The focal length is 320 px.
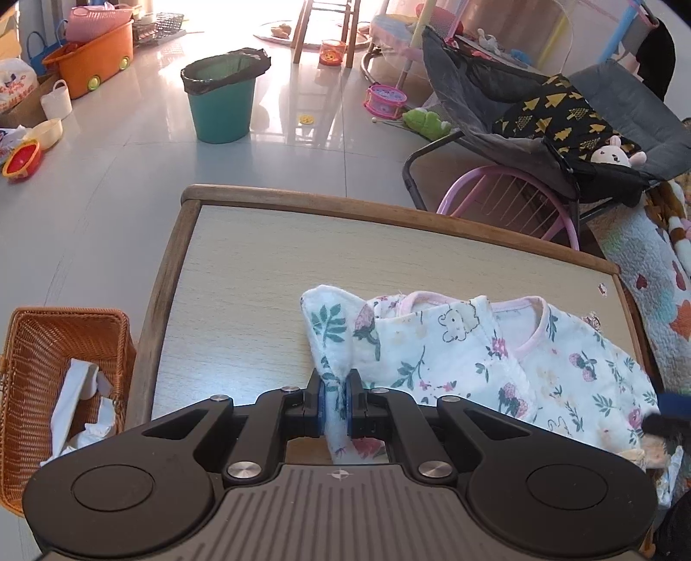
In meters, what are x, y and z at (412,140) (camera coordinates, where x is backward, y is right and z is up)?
(-1.161, 0.282, 0.625)

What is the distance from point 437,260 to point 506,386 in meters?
0.120

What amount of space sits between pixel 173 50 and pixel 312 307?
2.275 meters

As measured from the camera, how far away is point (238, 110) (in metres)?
0.876

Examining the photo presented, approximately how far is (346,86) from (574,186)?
1240 millimetres

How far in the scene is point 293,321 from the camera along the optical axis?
210 mm

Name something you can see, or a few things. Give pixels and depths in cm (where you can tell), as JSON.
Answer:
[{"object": "teal bin", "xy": [223, 97], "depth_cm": 79.2}, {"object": "wicker basket", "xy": [52, 345]}, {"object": "grey bouncer seat", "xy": [620, 99]}, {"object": "wooden table", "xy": [242, 276], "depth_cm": 21.8}]

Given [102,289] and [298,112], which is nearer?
[102,289]

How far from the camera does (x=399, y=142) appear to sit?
1132mm

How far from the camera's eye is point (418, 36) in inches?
38.43

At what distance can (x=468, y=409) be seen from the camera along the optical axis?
0.285 ft

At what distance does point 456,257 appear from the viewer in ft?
0.874

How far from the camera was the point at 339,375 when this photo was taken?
139mm

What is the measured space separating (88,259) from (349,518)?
95.3 cm

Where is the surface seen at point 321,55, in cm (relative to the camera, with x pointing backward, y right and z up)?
(-139.9, -11.1, 131.8)

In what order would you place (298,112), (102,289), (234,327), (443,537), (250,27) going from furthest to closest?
(250,27), (298,112), (102,289), (234,327), (443,537)

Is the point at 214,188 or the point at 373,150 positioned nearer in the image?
the point at 214,188

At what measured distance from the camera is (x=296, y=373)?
194 millimetres
